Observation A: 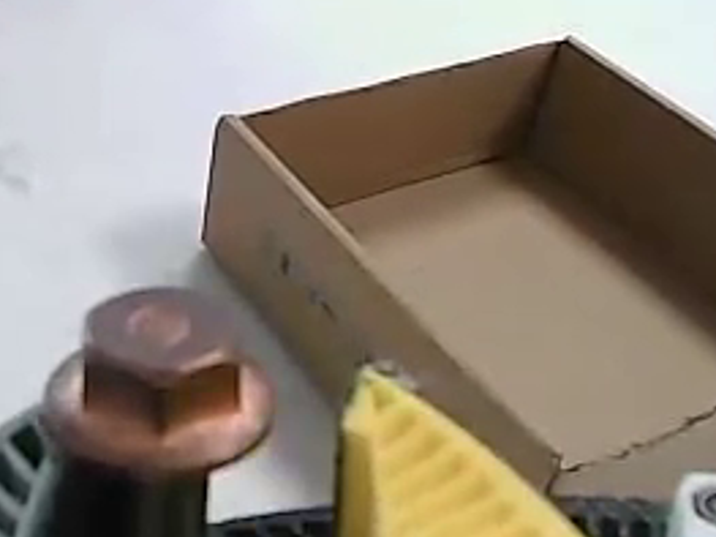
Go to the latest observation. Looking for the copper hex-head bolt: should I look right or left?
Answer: left
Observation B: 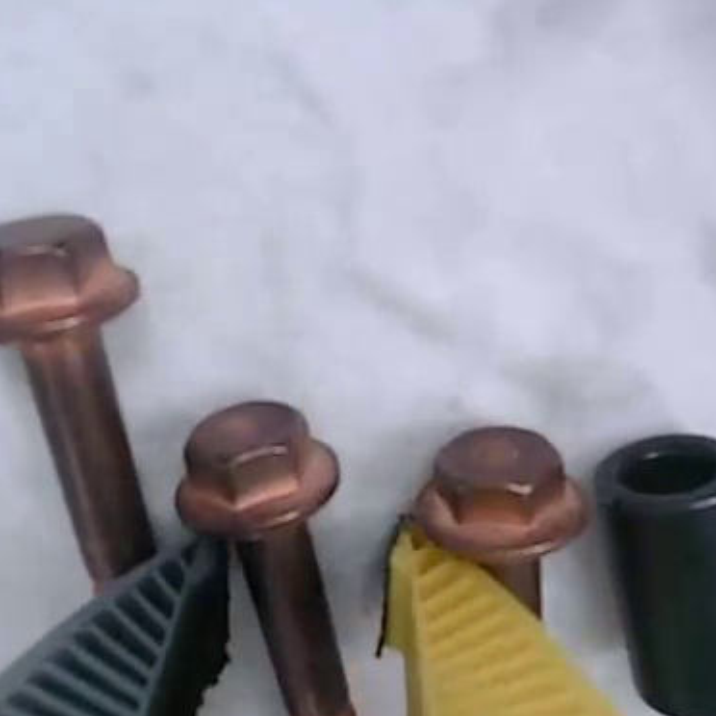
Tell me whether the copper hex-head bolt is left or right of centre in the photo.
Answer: right
